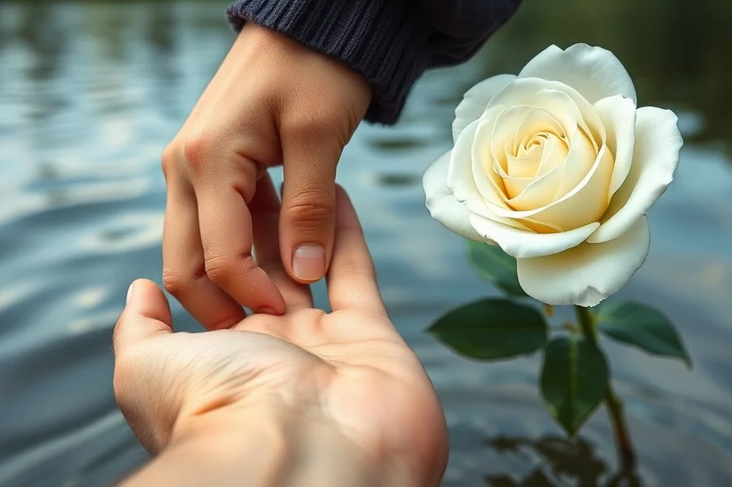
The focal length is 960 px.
| the white rose grip opening | 92mm |
| nearest to cam (the white rose|the ribbed knit cuff) | the white rose |
